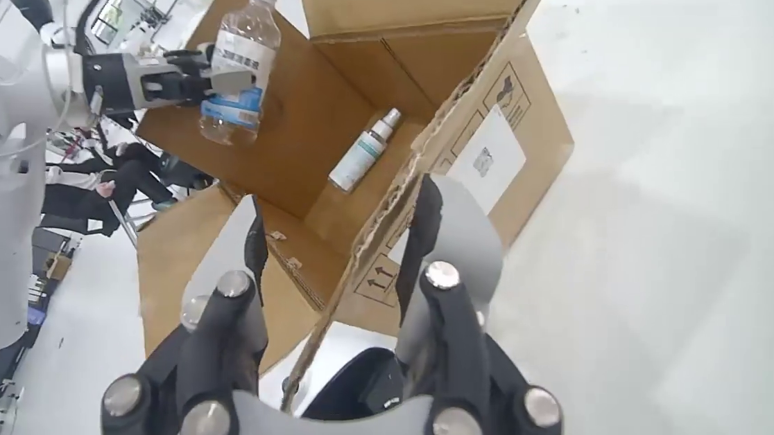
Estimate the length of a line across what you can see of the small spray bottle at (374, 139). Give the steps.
Real size ~ 13.7 cm
Edges: (337, 187), (398, 110)
Apparent size = sqrt((398 - 337)**2 + (187 - 110)**2) = 98 px
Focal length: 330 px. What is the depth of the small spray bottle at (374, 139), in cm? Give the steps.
Distance from the camera = focal length * real size / apparent size = 330 * 13.7 / 98 = 46.1 cm
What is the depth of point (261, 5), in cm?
34.6
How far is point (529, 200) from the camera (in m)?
0.29
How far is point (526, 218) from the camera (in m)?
0.30
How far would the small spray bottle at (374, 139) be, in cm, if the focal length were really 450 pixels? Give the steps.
Distance from the camera = focal length * real size / apparent size = 450 * 13.7 / 98 = 62.9 cm
